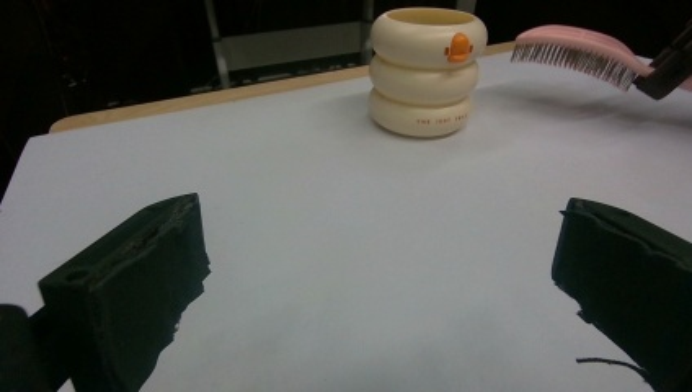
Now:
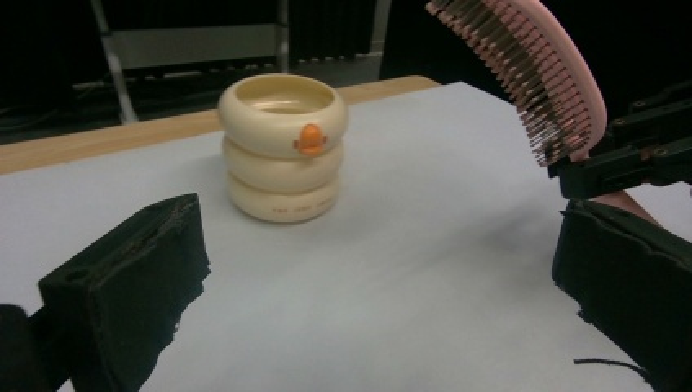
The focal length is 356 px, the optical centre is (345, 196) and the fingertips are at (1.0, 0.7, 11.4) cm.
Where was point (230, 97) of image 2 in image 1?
[384, 17]
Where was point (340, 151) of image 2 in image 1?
[476, 71]
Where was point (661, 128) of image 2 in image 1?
out of view
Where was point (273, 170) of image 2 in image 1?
[420, 81]
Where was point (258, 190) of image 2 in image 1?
[404, 104]
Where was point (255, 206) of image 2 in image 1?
[400, 118]
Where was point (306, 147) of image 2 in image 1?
[455, 54]
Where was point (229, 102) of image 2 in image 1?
[383, 20]
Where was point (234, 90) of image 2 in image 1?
[386, 14]
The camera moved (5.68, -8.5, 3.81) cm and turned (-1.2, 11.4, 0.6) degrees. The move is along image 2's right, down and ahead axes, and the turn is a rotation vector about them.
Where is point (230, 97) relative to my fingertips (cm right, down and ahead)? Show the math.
Same point in image 1: (384, 17)
Lens distortion: small
Corrected for the turn = (384, 17) rotated by (1.2, -11.4, -0.6) degrees = (311, 8)
Parallax in y = 8 − 97 = -89 px
Pixels from centre = 8 − 196 = -188 px
Depth = (focal length × move down − pixels from centre × move ahead) / parallax = (356 × (-8.5) − (-188) × 3.81) / (-89) = (-3026 − (-716.28)) / (-89) = -2309.72 / (-89) = 26.0 cm
Right of the camera = (x − centre x) × depth / focal length = (230 − 345) × 26.0 / 356 = -8.4 cm
Down from the camera = (y − centre y) × depth / focal length = (97 − 196) × 26.0 / 356 = -7.2 cm
Offset = (right, down, depth) − fingertips = (-8.4, -7.2, 26.0) − (1.0, 0.7, 11.4) = (-9.4, -7.9, 14.6) cm
Between the fingers? no
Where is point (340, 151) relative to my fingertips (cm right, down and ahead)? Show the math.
Same point in image 1: (476, 71)
Lens distortion: small
Corrected for the turn = (476, 71) rotated by (1.2, -11.4, -0.6) degrees = (400, 68)
Parallax in y = 68 − 151 = -83 px
Pixels from centre = 68 − 196 = -128 px
Depth = (focal length × move down − pixels from centre × move ahead) / parallax = (356 × (-8.5) − (-128) × 3.81) / (-83) = (-3026 − (-487.68)) / (-83) = -2538.32 / (-83) = 30.6 cm
Right of the camera = (x − centre x) × depth / focal length = (340 − 345) × 30.6 / 356 = -0.4 cm
Down from the camera = (y − centre y) × depth / focal length = (151 − 196) × 30.6 / 356 = -3.9 cm
Offset = (right, down, depth) − fingertips = (-0.4, -3.9, 30.6) − (1.0, 0.7, 11.4) = (-1.4, -4.6, 19.2) cm
Between the fingers? no
